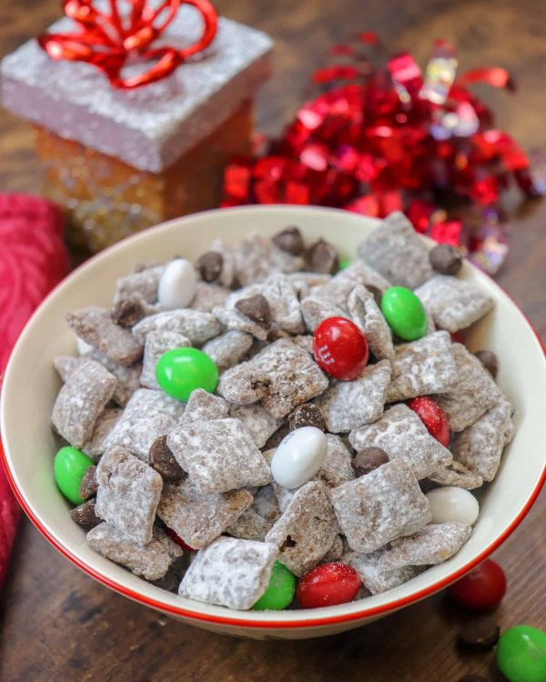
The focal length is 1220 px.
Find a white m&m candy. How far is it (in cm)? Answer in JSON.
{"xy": [298, 456], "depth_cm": 27.4}
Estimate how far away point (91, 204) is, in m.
0.39
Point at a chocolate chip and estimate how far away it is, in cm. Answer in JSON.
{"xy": [480, 634], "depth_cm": 29.8}
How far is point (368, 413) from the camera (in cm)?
28.7
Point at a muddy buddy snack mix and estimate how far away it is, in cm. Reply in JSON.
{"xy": [281, 417], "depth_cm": 29.2}
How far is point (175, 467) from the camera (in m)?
0.28
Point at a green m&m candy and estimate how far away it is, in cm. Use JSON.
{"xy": [186, 372], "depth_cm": 29.0}
